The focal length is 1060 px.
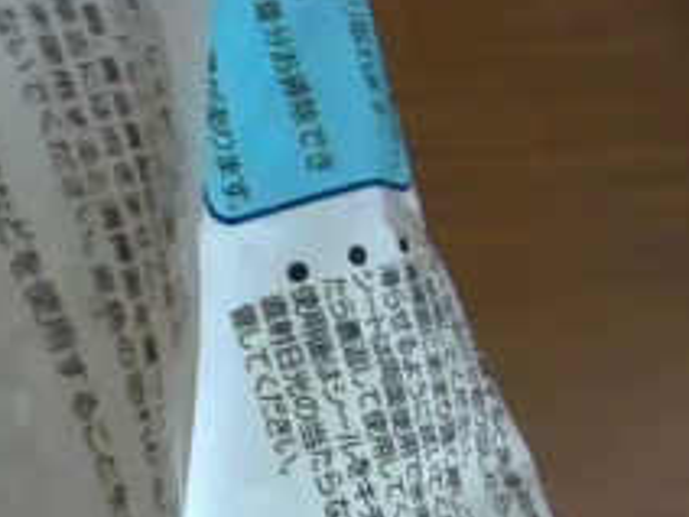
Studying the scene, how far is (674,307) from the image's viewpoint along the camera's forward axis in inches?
9.15

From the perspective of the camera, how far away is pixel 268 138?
0.121 metres

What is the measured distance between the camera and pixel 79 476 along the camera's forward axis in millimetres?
69

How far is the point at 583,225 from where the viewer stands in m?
0.231

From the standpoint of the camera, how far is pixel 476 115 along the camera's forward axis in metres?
0.229

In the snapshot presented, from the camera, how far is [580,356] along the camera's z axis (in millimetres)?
235

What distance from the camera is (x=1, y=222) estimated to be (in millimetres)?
70

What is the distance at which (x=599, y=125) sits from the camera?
8.97 inches

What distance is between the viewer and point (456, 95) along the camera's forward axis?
22.8cm
